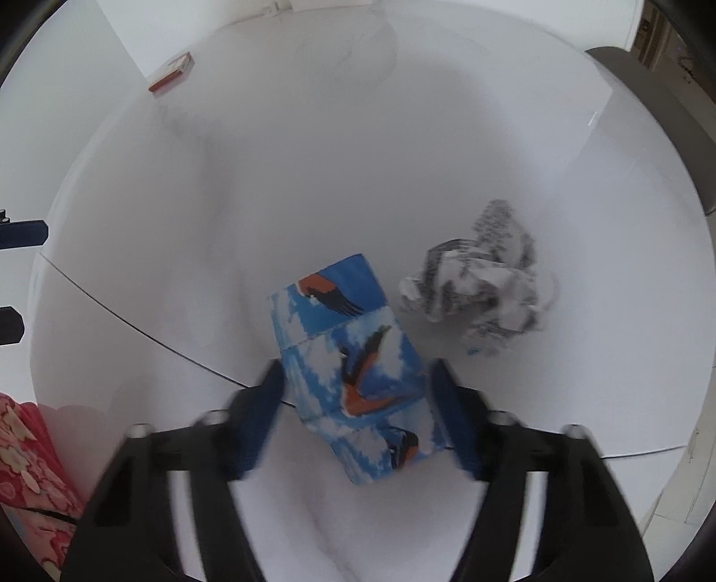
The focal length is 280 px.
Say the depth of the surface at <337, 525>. about 11.2 centimetres
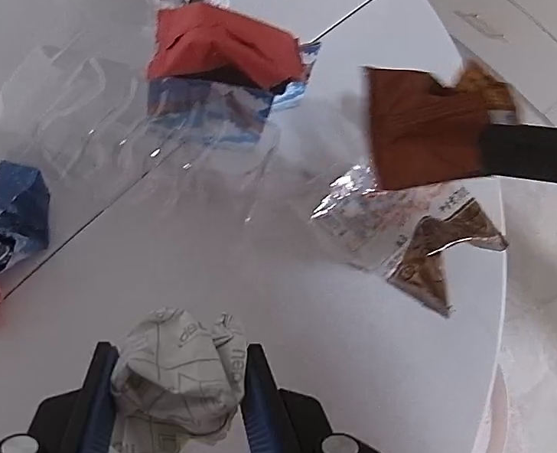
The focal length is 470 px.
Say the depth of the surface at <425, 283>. about 23.5 centimetres
